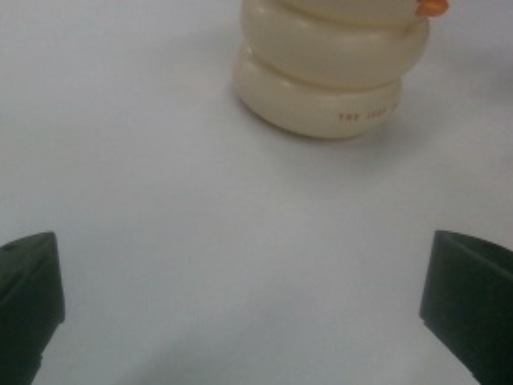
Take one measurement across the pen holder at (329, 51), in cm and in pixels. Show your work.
Actual size ≈ 9.3 cm
Opposite edges: (235, 68), (409, 68)
Size in the image = 409 - 235 = 174 px
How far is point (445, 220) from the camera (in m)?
0.200
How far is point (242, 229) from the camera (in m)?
0.183
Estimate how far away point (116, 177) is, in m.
0.198
